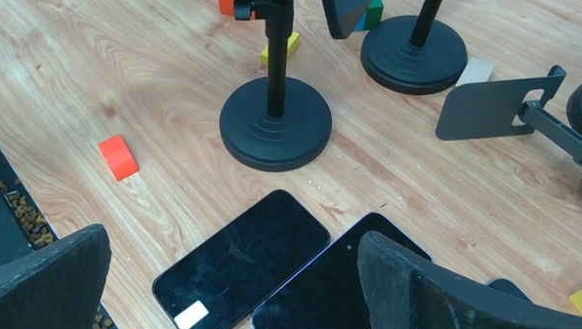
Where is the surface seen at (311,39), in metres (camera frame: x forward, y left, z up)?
(0.508, -0.022, 0.148)

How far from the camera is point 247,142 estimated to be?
1.323 ft

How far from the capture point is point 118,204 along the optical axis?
1.251 ft

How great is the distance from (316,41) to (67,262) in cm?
44.0

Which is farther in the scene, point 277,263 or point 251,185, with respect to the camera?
point 251,185

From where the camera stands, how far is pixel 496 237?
0.369 meters

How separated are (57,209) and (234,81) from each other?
0.229m

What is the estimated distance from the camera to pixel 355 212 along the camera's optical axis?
38.1 cm

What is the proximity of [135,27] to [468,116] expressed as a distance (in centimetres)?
40.1

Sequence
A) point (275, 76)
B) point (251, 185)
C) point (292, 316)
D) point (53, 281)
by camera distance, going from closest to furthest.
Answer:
point (53, 281) < point (292, 316) < point (275, 76) < point (251, 185)

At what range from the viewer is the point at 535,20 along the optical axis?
1.726 ft

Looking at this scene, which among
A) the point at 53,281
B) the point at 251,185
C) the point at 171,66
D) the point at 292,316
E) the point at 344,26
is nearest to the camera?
the point at 53,281

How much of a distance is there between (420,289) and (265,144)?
0.316 meters

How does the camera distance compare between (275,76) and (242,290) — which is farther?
(275,76)

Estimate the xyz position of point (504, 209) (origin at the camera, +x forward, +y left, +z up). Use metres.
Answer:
(0.385, -0.186, -0.040)

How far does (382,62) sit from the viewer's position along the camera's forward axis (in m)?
0.463

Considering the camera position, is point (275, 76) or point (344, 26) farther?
point (275, 76)

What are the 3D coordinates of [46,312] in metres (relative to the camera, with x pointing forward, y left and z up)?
(0.098, 0.061, -0.037)

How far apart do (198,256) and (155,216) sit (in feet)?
0.207

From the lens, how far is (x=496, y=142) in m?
0.426

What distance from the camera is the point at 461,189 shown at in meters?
0.395

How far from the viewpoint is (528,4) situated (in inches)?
21.32

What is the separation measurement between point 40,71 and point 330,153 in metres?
0.360
